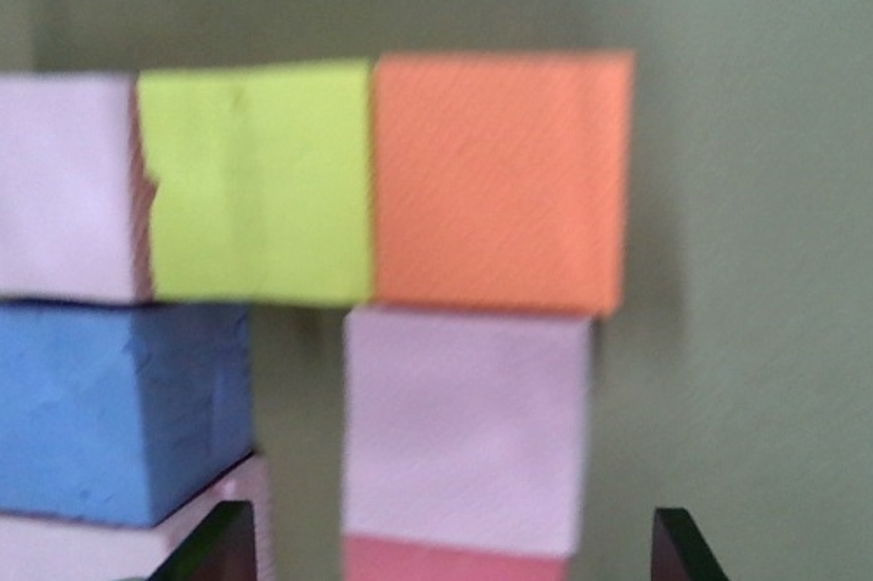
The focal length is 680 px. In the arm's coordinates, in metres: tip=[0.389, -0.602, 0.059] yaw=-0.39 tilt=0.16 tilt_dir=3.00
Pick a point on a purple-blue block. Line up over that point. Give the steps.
Purple-blue block: at (102, 407)
Where the gripper would land: (461, 529)
Error right in the image ≈ -0.103 m
Error up in the image ≈ 0.027 m
Image right, in the arm's axes = (cos(yaw), sin(yaw)) = (cos(-0.39), sin(-0.39)) = (0.925, -0.380)
Image up, in the arm's axes = (-sin(yaw), cos(yaw)) = (0.380, 0.925)
Move = error right · image right + error up · image up = -0.103 · (0.925, -0.380) + 0.027 · (0.380, 0.925) = (-0.085, 0.064) m
New position = tip + move = (0.389, -0.602) + (-0.085, 0.064) = (0.304, -0.538) m
Length of the move = √((-0.085)² + 0.064²) = 0.106 m
Lined up before moving (within 0.02 m)? 0.106 ≥ 0.02, so no
